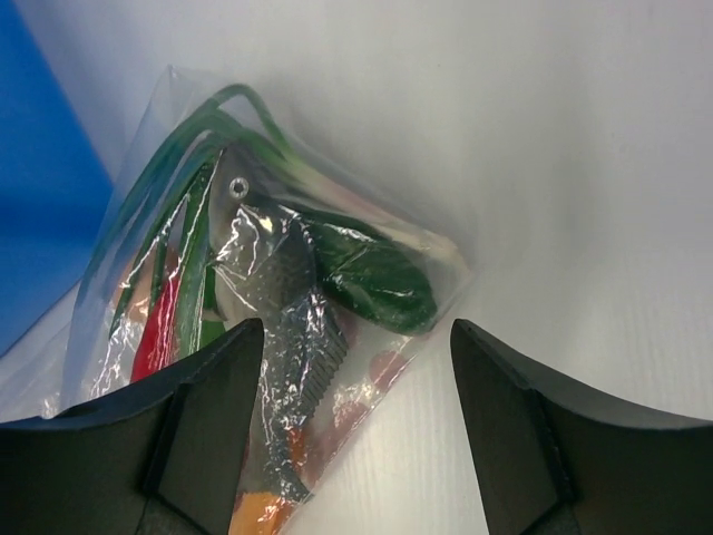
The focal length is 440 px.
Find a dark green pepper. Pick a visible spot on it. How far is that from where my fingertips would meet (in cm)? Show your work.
Where the fingertips would meet: pixel (355, 329), depth ~ 14.9 cm
Dark green pepper: pixel (373, 279), depth ~ 23.1 cm
Ahead = object depth - fingertip depth = 23.1 - 14.9 = 8.2 cm
Right of the fingertips ~ 0.9 cm
Down from the fingertips ~ -1.6 cm
Straight-line distance = sqrt(ahead**2 + right**2 + down**2) = sqrt(8.2**2 + 0.9**2 + (-1.6)**2) = 8.4 cm
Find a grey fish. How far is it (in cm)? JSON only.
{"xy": [273, 290], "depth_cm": 22.5}
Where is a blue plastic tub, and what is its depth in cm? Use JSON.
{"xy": [45, 167], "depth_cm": 28.5}
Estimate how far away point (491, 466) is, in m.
0.105
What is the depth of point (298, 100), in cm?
29.0
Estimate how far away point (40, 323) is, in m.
0.376
